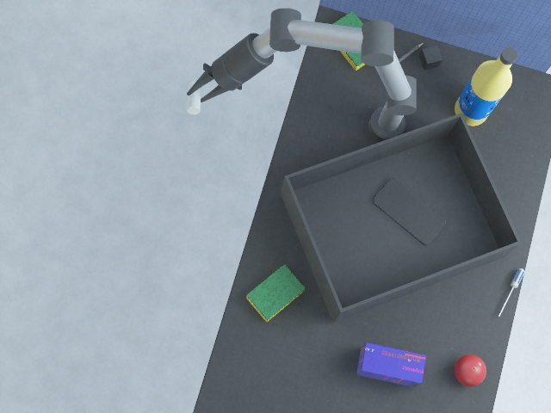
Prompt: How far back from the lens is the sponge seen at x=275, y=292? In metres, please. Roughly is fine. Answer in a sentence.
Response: That's 2.2 meters.

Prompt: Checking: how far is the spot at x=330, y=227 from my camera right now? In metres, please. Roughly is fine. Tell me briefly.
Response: Around 2.3 meters.

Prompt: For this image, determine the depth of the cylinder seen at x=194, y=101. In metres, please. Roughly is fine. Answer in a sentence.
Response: I'd say 2.2 meters.

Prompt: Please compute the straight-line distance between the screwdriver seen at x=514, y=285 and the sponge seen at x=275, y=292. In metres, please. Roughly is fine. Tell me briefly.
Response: ~0.5 meters

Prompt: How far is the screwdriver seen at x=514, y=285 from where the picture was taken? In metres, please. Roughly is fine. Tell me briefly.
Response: 2.2 meters from the camera.

